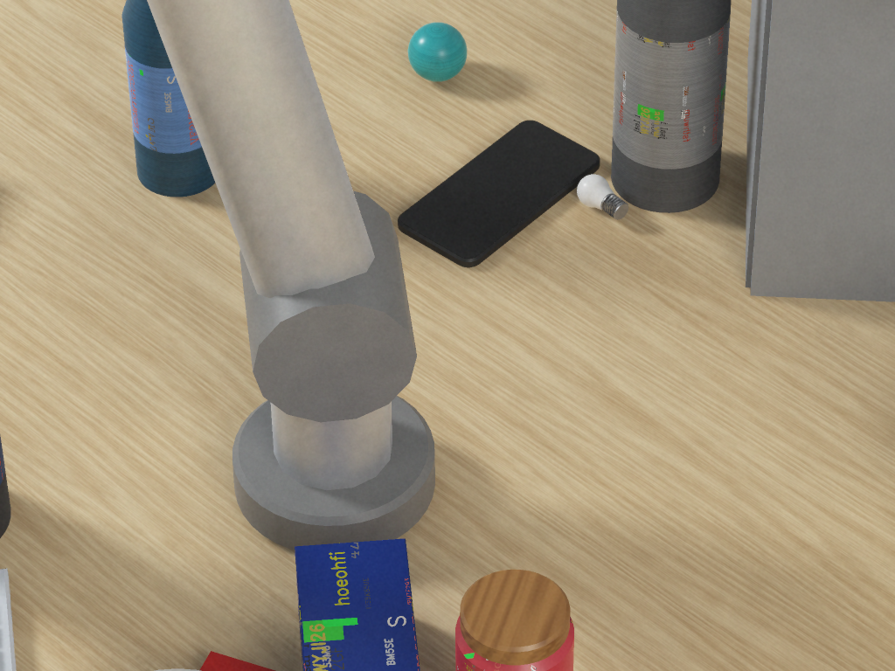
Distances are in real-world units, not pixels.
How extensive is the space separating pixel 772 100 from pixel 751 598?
0.321 meters

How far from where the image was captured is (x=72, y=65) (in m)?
2.399

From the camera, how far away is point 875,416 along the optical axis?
213.1 centimetres

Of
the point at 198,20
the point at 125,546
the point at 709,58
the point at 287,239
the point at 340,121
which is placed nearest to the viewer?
the point at 198,20

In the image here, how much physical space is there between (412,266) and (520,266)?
7.4 centimetres

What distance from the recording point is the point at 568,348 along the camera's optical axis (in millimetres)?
2180

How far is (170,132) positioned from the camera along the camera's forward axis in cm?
225.2

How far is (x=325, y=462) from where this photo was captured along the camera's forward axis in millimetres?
2022

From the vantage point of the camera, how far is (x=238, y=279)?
2231 mm

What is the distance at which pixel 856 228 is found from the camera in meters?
2.167

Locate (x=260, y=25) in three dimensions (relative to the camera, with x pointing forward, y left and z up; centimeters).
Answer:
(179.1, 10.2, 16.9)

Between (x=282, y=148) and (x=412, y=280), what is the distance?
0.394 m

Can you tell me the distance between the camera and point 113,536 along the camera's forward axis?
6.759ft

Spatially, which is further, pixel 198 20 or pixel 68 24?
pixel 68 24

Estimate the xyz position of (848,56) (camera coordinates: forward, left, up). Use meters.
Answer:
(2.068, -0.252, 0.175)

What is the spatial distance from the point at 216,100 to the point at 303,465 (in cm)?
30.1

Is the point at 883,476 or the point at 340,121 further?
the point at 340,121

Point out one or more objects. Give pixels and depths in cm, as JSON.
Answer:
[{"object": "bulb", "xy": [600, 196], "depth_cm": 226.3}, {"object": "ball", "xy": [437, 51], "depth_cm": 235.1}]
